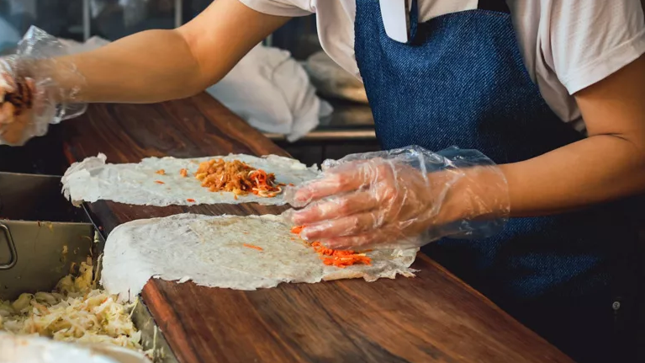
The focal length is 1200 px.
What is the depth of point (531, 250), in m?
1.242
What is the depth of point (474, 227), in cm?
112.7
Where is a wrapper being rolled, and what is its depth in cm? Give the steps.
Pixel: (228, 254)
Edge pixels: (107, 252), (412, 259)
Apparent span = √((412 - 107)² + (259 - 252)²) = 305 px
Physical span ≈ 30.4 cm
Distance = focal length × physical span / apparent span = 1200 × 30.4 / 305 = 119.6 cm
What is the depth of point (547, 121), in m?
1.195
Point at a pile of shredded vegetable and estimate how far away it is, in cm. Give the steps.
Pixel: (236, 178)
Edge pixels: (181, 170), (281, 187)
Apparent span = √((281 - 181)² + (187 - 170)²) = 101 px
Physical span ≈ 11.8 cm
Distance = focal length × physical span / apparent span = 1200 × 11.8 / 101 = 140.2 cm
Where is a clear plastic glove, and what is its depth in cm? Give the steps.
Pixel: (401, 199)
Edge pixels: (287, 212), (507, 190)
Apparent span = √((507 - 287)² + (212 - 190)²) = 221 px
Physical span ≈ 20.4 cm
Distance = focal length × physical span / apparent span = 1200 × 20.4 / 221 = 110.8 cm
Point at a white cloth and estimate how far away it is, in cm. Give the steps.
Pixel: (272, 93)
Edge pixels: (229, 72), (319, 118)
Apparent span = √((319 - 229)² + (118 - 72)²) = 101 px
Physical span ≈ 16.6 cm
Distance = focal length × physical span / apparent span = 1200 × 16.6 / 101 = 197.2 cm
